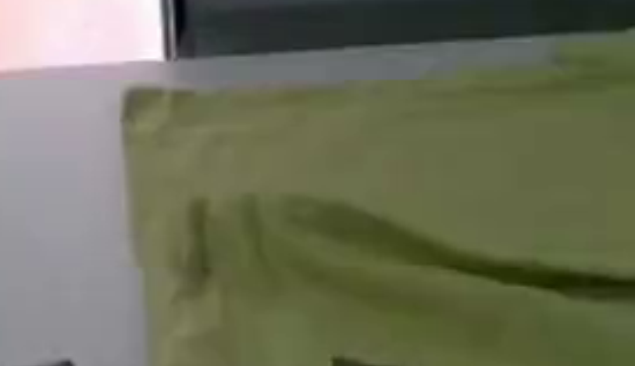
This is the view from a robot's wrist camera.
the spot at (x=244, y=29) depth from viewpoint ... 144.1 cm
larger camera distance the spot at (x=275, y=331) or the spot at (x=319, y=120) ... The spot at (x=319, y=120)
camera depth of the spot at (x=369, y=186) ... 36.8 cm
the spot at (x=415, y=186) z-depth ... 36.9 cm
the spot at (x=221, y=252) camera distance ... 30.8 cm
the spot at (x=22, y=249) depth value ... 30.8 cm
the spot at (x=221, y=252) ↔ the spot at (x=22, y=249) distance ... 8.5 cm
